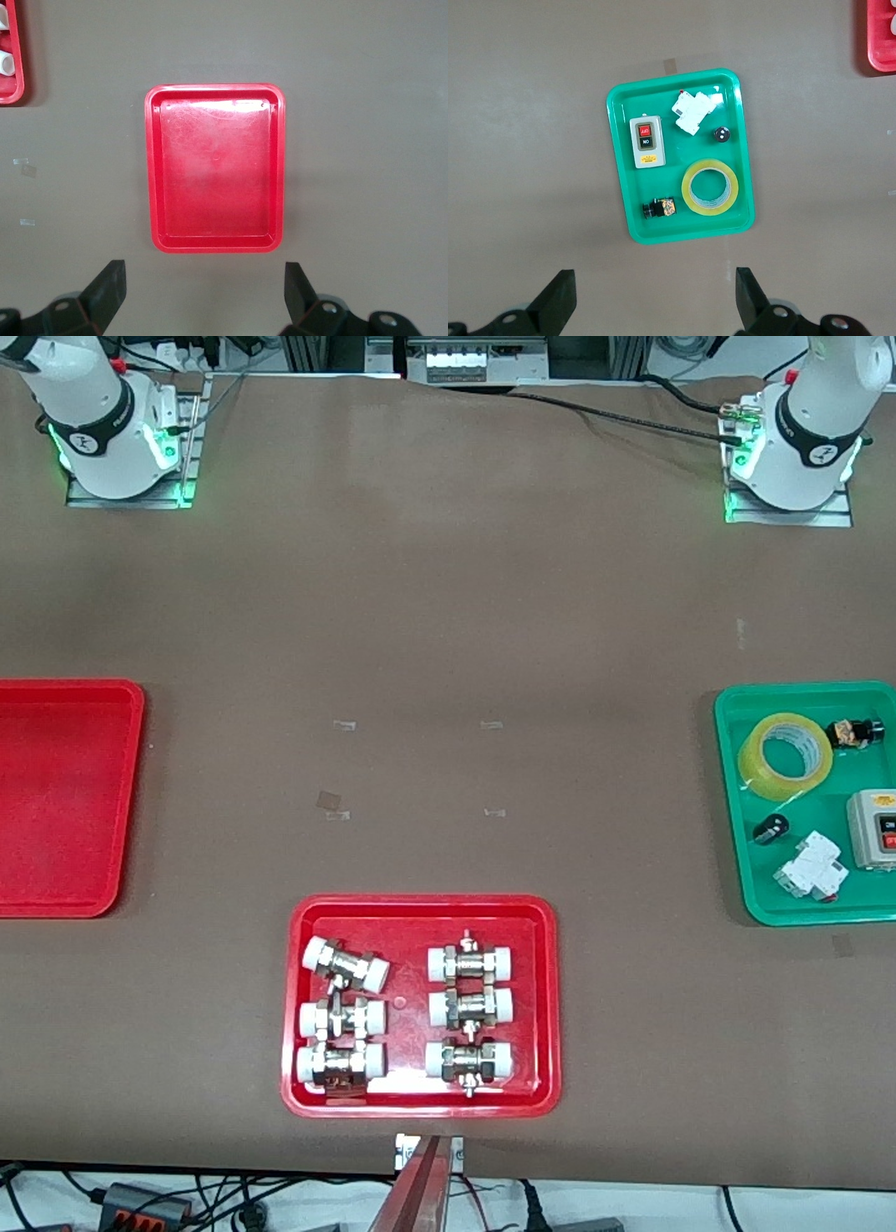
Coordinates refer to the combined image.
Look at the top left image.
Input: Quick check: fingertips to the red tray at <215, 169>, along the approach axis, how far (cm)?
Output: 39.2cm
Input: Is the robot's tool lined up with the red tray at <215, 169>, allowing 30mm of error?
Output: yes
